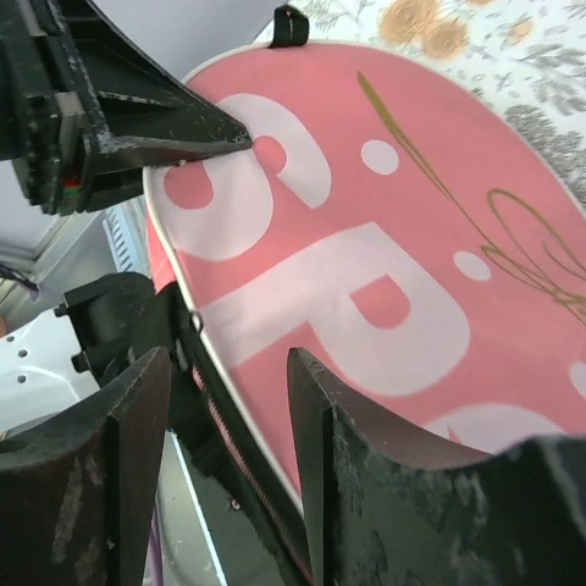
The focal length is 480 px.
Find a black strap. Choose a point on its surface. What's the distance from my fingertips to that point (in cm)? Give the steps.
Where the fingertips would meet: pixel (225, 360), depth ≈ 14.9 cm
Black strap: pixel (292, 25), depth ≈ 25.1 cm
Forward = object depth - fingertip depth = 25.1 - 14.9 = 10.2 cm
Right of the fingertips ≈ 3.4 cm
Down from the fingertips ≈ -16.4 cm
Total distance = √(forward² + right² + down²) = √(10.2² + 3.4² + (-16.4)²) = 19.6 cm
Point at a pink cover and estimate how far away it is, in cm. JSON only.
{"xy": [390, 235], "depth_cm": 21.8}
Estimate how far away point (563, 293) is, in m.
0.229
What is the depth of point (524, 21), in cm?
31.9
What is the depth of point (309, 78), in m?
0.250
